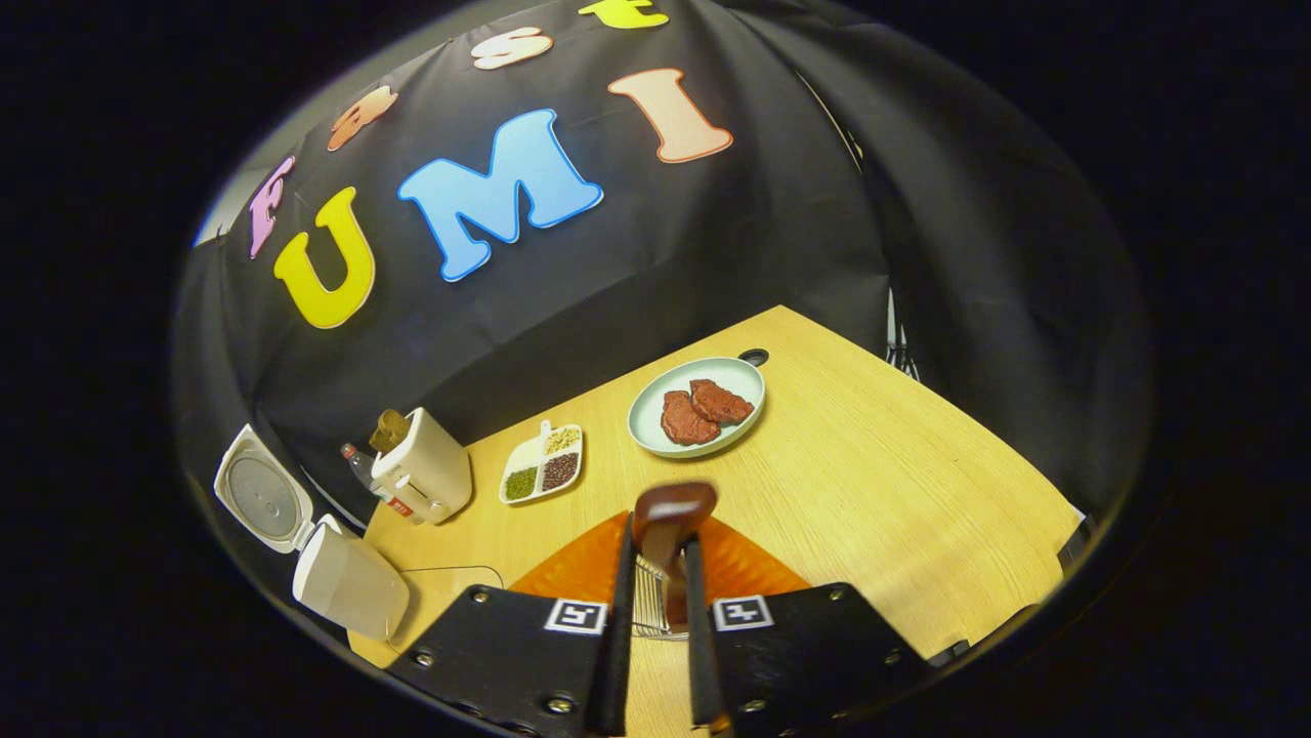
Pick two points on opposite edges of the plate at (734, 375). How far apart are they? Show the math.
Physical size ≈ 19.4 cm
Edges: (629, 431), (764, 386)
Size in pixels = √((764 − 629)² + (431 − 386)²) = 142 px
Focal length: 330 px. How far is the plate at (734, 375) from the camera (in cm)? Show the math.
Depth = focal length × physical size ÷ size in pixels = 330 × 19.4 ÷ 142 = 45.1 cm
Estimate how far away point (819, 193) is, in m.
0.519
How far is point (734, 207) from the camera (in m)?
0.540
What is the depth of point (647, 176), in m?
0.497
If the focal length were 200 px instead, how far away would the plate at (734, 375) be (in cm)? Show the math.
Depth = focal length × physical size ÷ size in pixels = 200 × 19.4 ÷ 142 = 27.3 cm
